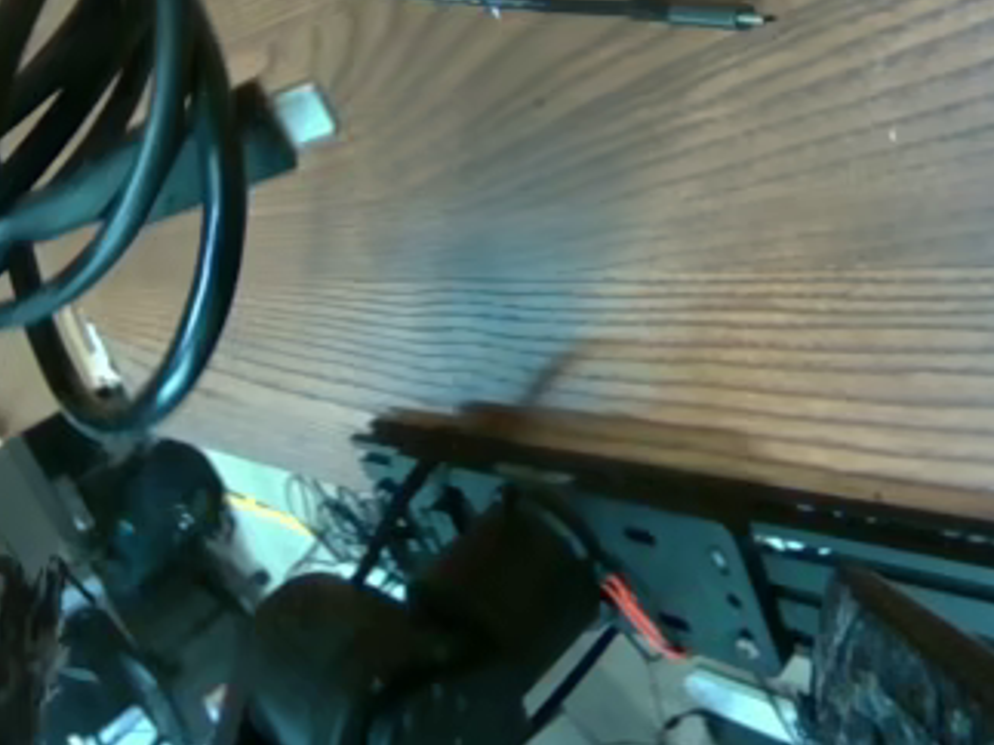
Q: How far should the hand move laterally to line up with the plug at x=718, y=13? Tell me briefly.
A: Something like 7.5 centimeters to the right.
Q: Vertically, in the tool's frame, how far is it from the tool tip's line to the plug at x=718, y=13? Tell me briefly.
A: Estimate: 1.5 centimeters up.
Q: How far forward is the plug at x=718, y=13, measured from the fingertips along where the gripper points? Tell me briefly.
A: Around 20.8 centimeters to go.
